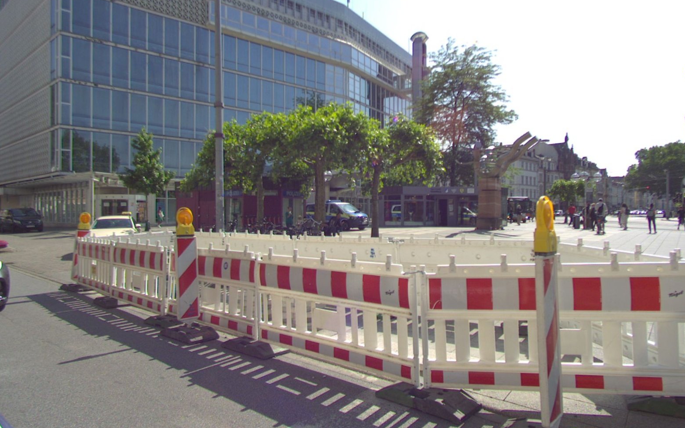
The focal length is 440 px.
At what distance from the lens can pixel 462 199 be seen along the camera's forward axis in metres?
36.3

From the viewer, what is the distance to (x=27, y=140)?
4711cm

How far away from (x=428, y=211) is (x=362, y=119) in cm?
2029

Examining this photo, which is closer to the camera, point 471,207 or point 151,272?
point 151,272

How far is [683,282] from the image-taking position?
326cm

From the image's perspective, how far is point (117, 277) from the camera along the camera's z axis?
7.60 meters

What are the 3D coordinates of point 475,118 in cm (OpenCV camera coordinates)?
(1559, -1084, 5102)

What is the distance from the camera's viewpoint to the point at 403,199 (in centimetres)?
3421

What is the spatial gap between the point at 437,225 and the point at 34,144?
41104mm

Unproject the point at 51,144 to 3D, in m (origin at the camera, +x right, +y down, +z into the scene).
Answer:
(-27.56, -6.47, 41.68)

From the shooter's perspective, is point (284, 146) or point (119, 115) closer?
point (284, 146)

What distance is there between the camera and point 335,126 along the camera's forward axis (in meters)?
16.1

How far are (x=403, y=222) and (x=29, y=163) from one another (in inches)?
1566

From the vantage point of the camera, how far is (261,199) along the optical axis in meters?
21.0

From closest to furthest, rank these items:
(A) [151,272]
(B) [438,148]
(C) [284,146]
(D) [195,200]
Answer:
(A) [151,272], (C) [284,146], (B) [438,148], (D) [195,200]

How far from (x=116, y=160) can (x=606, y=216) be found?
41.9m

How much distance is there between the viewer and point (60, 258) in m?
16.8

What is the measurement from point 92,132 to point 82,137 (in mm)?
1047

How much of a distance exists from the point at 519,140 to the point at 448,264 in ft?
72.4

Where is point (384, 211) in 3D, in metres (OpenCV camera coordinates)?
(6.84, -0.36, 71.06)

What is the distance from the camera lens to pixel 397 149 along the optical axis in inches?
816

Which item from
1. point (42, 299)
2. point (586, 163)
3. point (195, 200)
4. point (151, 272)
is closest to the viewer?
point (151, 272)
